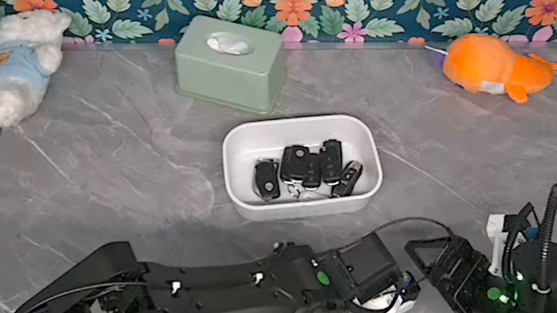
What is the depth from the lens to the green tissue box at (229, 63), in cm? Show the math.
True size ≈ 19.4 cm
Edges: (174, 58), (284, 68)
Size in the image = √((284 − 174)² + (68 − 58)²) = 110 px
Focal length ≈ 620 px
Depth = focal length × true size / size in the image = 620 × 19.4 / 110 = 109.3 cm
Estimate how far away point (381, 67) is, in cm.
120.0
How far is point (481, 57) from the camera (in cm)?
110.0
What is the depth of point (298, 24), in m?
1.226
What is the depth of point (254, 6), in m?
1.194
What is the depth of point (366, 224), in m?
0.987
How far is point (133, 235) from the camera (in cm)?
97.2
